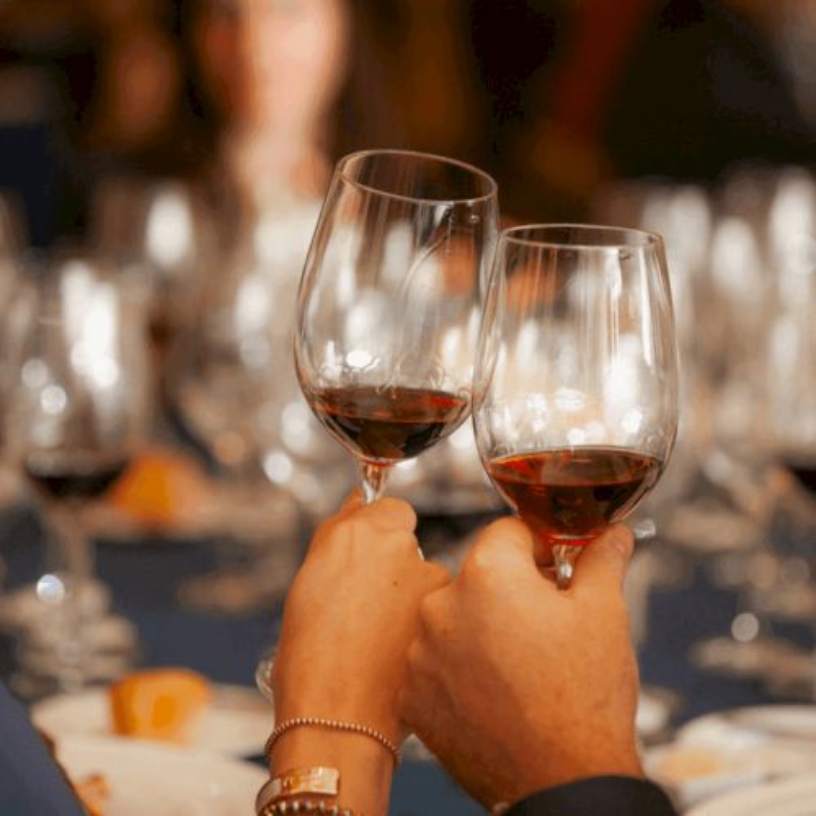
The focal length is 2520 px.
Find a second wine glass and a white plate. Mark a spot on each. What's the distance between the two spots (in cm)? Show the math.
Second wine glass: at (575, 379), depth ~ 106.5 cm
White plate: at (214, 733), depth ~ 126.7 cm
Difference across the image ~ 24.3 cm
Depth difference = 126.7 - 106.5 = 20.2 cm
Straight-line distance = sqrt(difference across the image**2 + depth difference**2) = sqrt(24.3**2 + 20.2**2) = 31.6 cm
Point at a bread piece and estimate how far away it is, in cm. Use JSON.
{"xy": [160, 704], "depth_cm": 125.6}
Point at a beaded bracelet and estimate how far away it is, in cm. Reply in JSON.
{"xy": [332, 728], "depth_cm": 103.9}
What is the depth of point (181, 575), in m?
1.59
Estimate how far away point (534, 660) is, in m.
1.01
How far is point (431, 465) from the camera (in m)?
1.47
